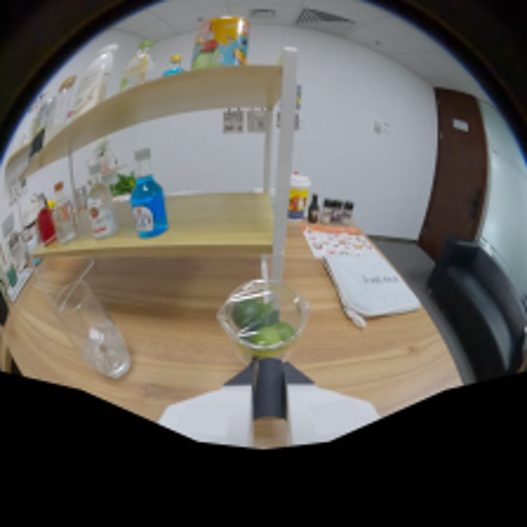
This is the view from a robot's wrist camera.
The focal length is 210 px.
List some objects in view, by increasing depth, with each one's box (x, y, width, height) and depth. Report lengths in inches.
1. clear glass bottle: [87, 165, 31, 75], 6.9 in
2. clear glass bottle: [129, 148, 40, 90], 7.0 in
3. wooden shelf: [33, 193, 240, 63], 9.2 in
4. small dark bottle: [308, 193, 12, 31], 25.2 in

